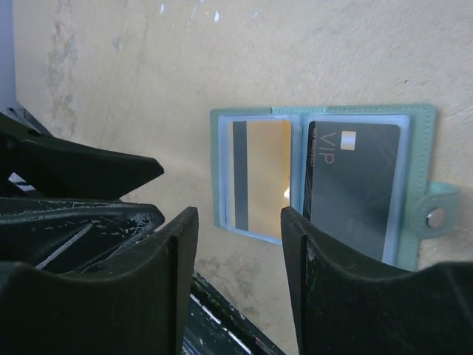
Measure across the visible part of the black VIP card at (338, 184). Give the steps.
Physical size ≈ 5.2 cm
Edge pixels: (305, 180), (391, 192)
Size in pixels = √((391 - 305)² + (192 - 180)²) = 87 px
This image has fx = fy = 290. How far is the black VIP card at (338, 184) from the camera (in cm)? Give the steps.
Depth = focal length · physical size / size in pixels = 290 · 5.2 / 87 = 17.3 cm
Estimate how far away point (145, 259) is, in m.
0.080
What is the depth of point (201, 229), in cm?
28.3
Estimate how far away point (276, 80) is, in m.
0.207
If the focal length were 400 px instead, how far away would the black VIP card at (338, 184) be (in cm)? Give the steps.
Depth = focal length · physical size / size in pixels = 400 · 5.2 / 87 = 23.9 cm
